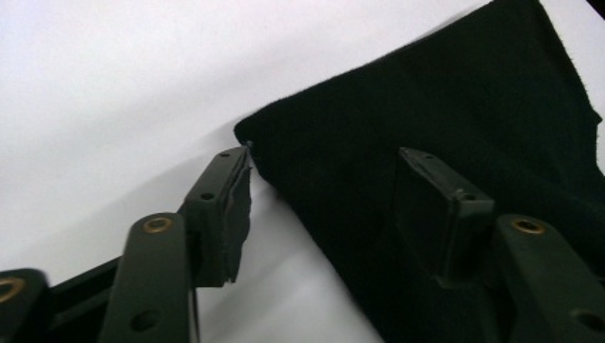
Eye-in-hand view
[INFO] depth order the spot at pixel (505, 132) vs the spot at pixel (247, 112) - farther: spot at pixel (505, 132)
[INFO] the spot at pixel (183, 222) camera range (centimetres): 7.0
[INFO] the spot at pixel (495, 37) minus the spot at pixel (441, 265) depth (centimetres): 10.4
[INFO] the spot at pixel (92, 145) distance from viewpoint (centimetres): 11.4
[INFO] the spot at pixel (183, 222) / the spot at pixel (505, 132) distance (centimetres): 16.9
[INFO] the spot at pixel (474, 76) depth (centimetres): 16.9
